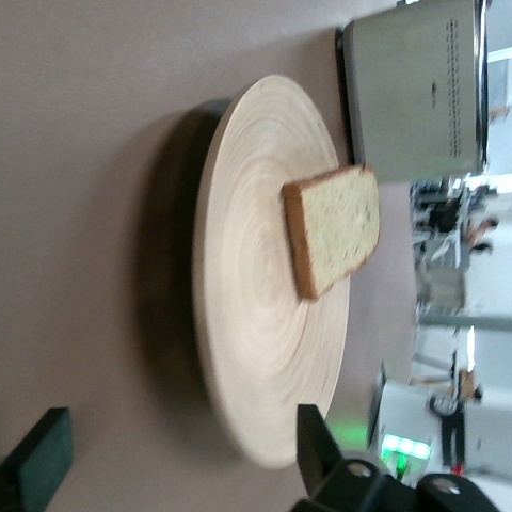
**Question:** hmm, the bread... left of my hand or right?
**Answer:** The answer is right.

**Question:** Along the approach direction, how far is the bread past the fingertips (inches)?
**Answer:** 9.3 inches in the pointing direction.

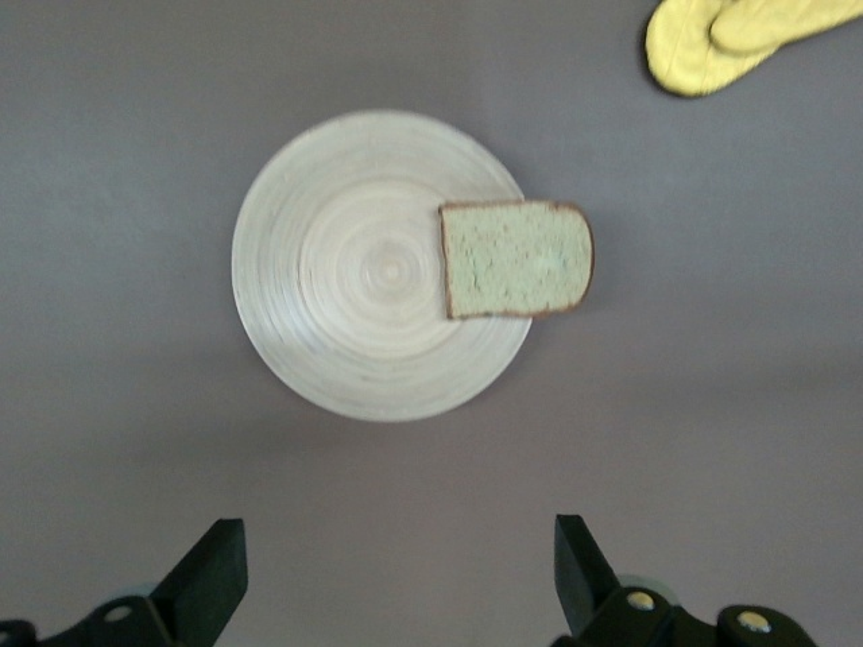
**Question:** hmm, the plate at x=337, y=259... left of my hand or right?
**Answer:** The answer is left.

**Question:** Along the approach direction, how far is the plate past the fingertips (inches)?
**Answer:** 15.0 inches in the pointing direction.

